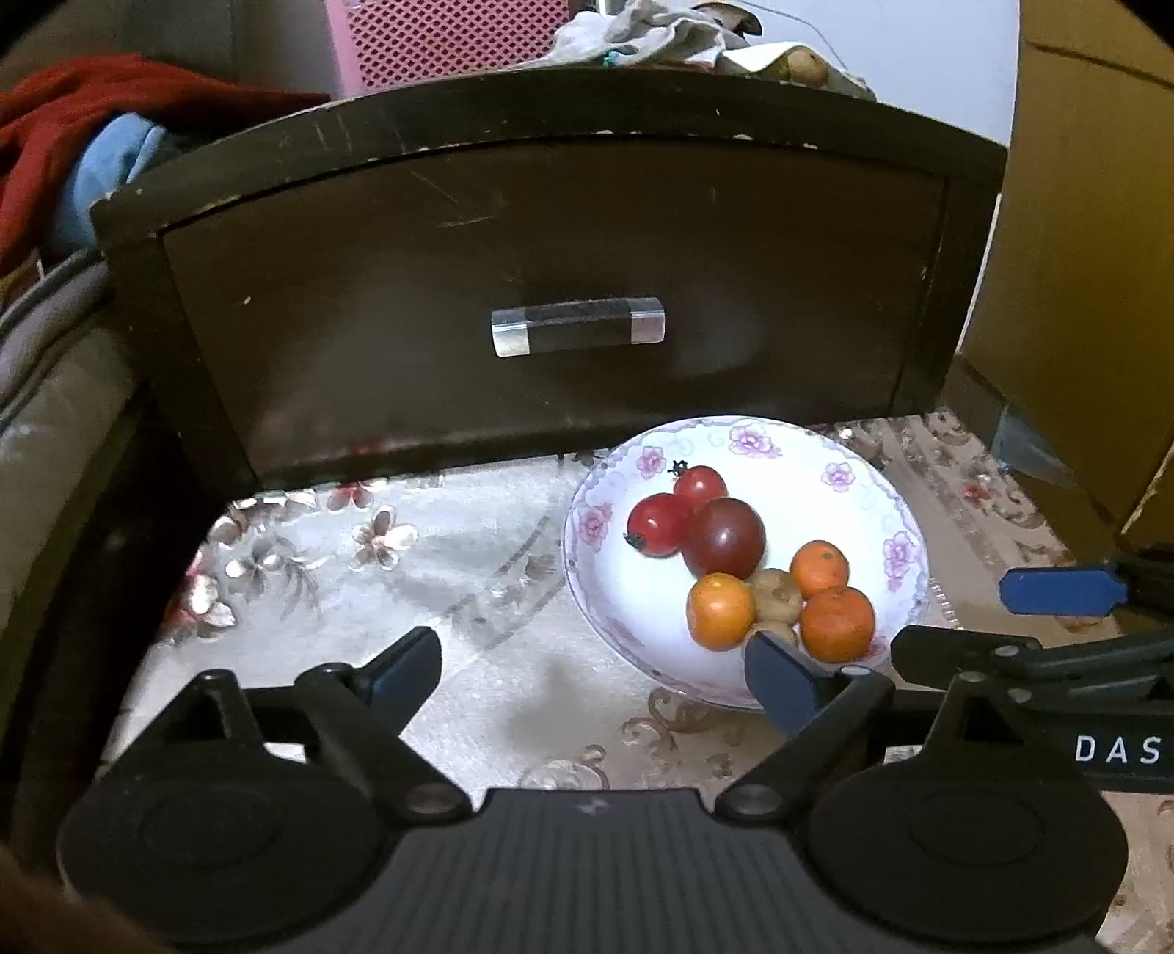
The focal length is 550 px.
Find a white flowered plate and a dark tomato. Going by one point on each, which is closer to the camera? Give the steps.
White flowered plate: pixel (808, 488), depth ≈ 29.8 cm
Dark tomato: pixel (723, 534), depth ≈ 24.3 cm
Depths: 24.3 < 29.8
Answer: dark tomato
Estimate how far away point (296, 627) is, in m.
0.258
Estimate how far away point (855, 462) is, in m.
0.284
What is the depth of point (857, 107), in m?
0.202
